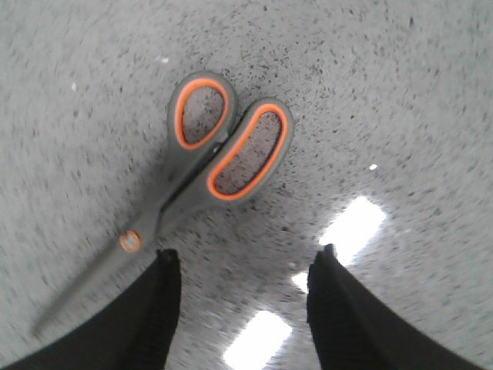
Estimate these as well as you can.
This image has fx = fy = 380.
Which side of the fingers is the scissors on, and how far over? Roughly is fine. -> left 0.03 m
